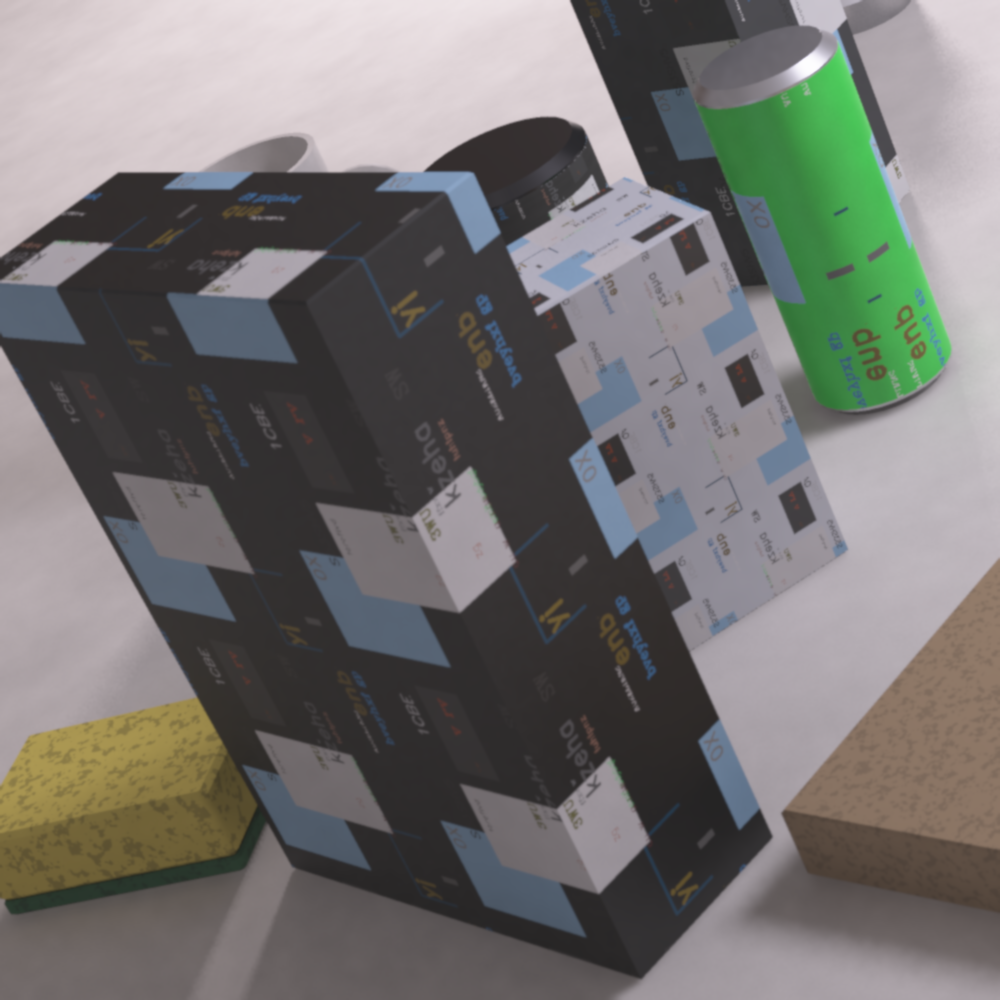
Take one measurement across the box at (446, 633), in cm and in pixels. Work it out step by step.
Real span: about 26.1 cm
Edges: (188, 172), (639, 978)
Span in pixels = sqrt((639 - 188)^2 + (978 - 172)^2) = 924 px
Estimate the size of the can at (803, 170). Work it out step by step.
Real span: about 14.0 cm
Edges: (753, 37), (892, 407)
Span in pixels = sqrt((892 - 753)^2 + (407 - 37)^2) = 395 px
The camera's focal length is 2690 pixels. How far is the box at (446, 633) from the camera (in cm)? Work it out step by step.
Depth = focal length * real span / span in pixels = 2690 * 26.1 / 924 = 76.0 cm
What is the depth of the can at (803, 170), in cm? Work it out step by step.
Depth = focal length * real span / span in pixels = 2690 * 14.0 / 395 = 95.3 cm
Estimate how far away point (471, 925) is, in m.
0.803
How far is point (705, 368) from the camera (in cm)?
85.4
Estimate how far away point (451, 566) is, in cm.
68.8
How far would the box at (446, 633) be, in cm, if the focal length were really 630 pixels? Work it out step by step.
Depth = focal length * real span / span in pixels = 630 * 26.1 / 924 = 17.8 cm
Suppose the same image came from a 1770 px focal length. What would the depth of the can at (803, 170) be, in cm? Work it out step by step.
Depth = focal length * real span / span in pixels = 1770 * 14.0 / 395 = 62.7 cm
